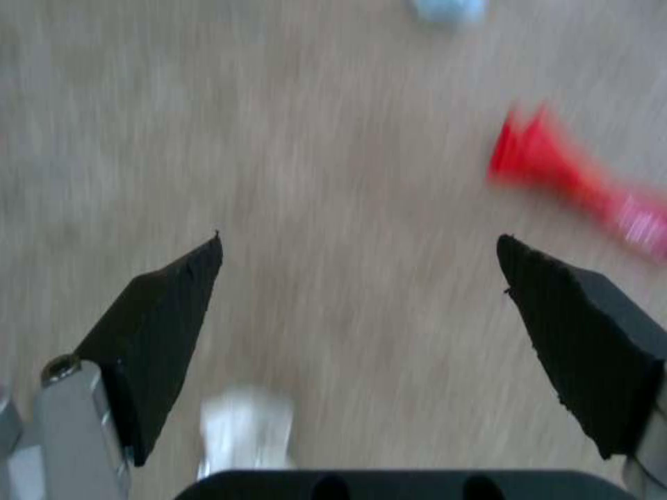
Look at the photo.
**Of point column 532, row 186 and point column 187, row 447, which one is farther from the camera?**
point column 532, row 186

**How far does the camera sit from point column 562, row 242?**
33.0 cm

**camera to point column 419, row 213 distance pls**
31.1 cm

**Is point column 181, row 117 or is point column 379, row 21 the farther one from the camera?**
point column 379, row 21

